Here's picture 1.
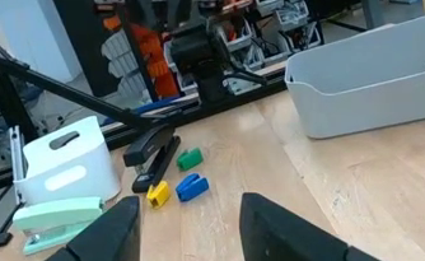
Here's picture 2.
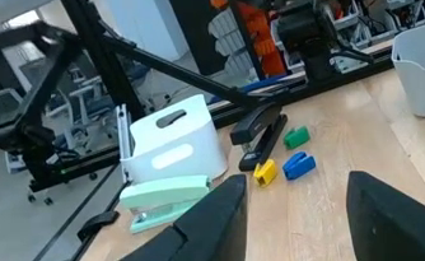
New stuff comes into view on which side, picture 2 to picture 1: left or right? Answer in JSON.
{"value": "right"}

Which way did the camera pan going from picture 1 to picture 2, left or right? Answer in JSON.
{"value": "left"}

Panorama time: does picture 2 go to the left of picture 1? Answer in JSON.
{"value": "yes"}

